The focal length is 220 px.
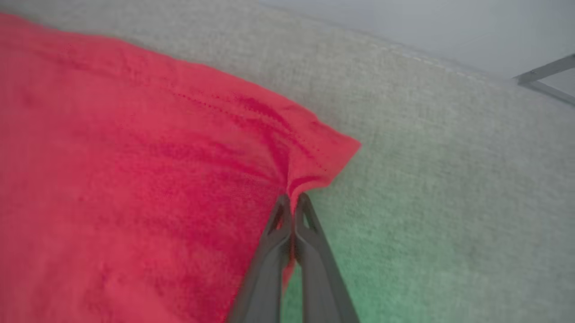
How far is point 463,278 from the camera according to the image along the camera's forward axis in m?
0.14

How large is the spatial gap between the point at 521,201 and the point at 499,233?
0.03 m

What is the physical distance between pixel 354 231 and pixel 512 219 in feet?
0.39

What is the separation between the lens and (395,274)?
0.426 feet

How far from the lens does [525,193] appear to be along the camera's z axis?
0.502 feet

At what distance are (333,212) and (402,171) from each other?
0.180 ft

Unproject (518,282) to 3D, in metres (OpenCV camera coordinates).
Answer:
(0.161, 0.086, 0.143)

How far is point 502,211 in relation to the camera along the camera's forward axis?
0.484ft

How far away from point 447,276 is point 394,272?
3.8 centimetres

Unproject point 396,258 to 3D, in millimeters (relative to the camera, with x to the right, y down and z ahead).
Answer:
(66, 60, 132)

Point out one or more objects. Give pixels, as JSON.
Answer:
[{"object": "grey bar", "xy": [544, 74]}]

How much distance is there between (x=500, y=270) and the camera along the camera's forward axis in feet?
0.47

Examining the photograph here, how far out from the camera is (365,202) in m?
0.14

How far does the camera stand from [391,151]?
15.1 centimetres

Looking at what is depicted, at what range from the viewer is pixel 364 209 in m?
0.14
